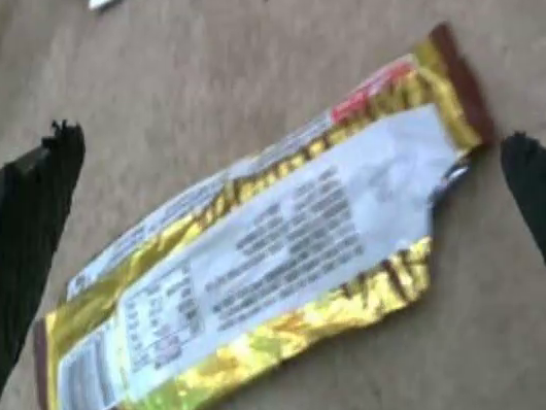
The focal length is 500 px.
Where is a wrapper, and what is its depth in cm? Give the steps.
Pixel: (299, 245)
Edge pixels: (205, 179), (312, 345)
Span in pixels = √((312 − 205)² + (345 − 179)²) = 197 px
True span ≈ 7.7 cm
Distance = focal length × true span / span in pixels = 500 × 7.7 / 197 = 19.5 cm
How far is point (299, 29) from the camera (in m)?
0.241
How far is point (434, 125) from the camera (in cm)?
17.5
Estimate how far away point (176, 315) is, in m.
0.207
